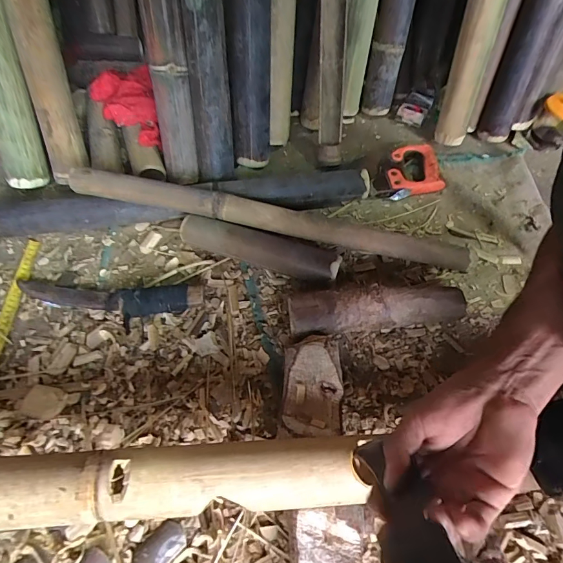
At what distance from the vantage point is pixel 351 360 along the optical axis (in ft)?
1.758

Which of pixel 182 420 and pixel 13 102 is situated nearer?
pixel 182 420

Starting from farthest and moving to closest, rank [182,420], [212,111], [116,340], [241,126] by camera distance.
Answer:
[241,126] → [212,111] → [116,340] → [182,420]

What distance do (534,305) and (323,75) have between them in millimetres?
566

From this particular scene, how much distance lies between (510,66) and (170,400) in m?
0.856

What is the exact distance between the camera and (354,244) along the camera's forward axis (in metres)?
0.597

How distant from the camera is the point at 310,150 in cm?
80.7

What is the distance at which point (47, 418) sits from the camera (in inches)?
18.77

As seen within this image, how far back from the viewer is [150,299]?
1.784ft

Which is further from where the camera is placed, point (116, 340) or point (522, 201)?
point (522, 201)

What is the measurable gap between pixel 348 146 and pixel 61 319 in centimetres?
62.1

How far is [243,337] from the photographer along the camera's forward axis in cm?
54.7

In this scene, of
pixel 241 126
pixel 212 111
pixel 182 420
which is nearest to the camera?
pixel 182 420

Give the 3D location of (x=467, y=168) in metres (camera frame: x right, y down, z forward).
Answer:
(0.381, -0.230, 0.749)

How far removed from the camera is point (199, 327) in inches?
21.63

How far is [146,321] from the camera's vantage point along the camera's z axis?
1.823ft

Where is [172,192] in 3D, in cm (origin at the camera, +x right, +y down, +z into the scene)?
(-17.1, -13.8, 57.1)

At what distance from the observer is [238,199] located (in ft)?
1.907

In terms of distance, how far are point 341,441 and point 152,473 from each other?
19.2cm

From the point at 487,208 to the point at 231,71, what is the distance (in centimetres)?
51.7

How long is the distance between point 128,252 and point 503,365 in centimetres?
55.1

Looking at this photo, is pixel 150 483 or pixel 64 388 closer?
pixel 150 483

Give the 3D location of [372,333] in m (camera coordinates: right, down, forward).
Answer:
(0.138, 0.078, 0.553)
